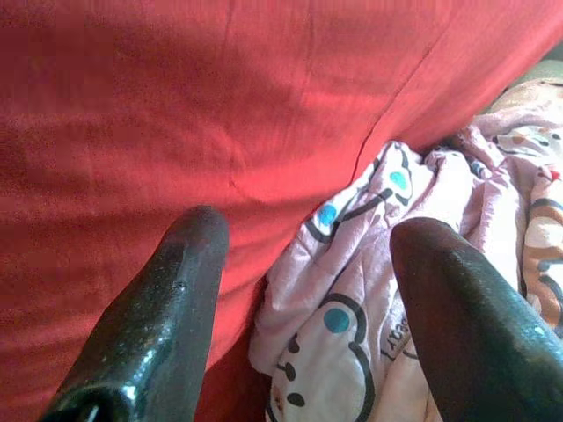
Estimate the camera's range to point (363, 154). Answer in centimetres. Format: JSON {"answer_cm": 24.8}
Kindly provide the distance between point (191, 82) and point (51, 330). Answer in centimetres. Format: JSON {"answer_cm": 10.2}
Tell me the distance from the camera to point (315, 181). Answer in centimetres. Format: JSON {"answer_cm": 20.1}
Which is closer: point (51, 330), point (398, 329)? Format: JSON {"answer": "point (51, 330)"}
